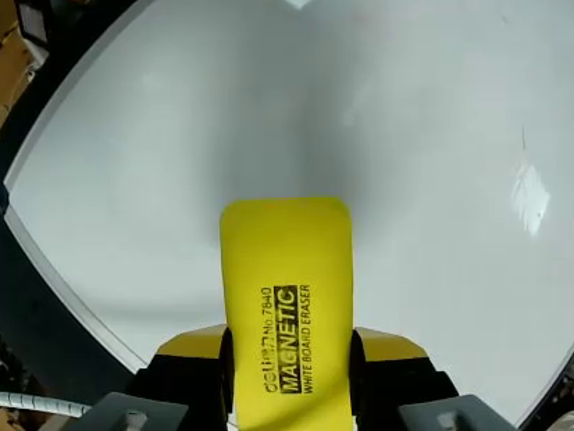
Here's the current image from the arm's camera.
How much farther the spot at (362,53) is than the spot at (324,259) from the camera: 80 millimetres.
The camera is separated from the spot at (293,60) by 175 millimetres.
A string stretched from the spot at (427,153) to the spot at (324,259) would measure 132 millimetres.
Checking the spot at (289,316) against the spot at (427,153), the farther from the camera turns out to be the spot at (427,153).
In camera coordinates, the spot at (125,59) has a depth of 170 millimetres.
